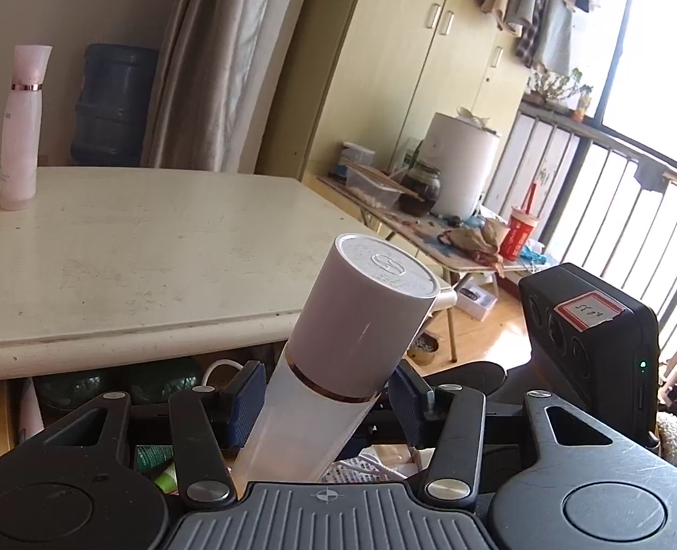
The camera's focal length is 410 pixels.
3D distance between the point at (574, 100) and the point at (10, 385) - 2361mm
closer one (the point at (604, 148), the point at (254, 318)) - The point at (254, 318)
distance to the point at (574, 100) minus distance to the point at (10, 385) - 1520mm
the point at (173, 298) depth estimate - 287mm
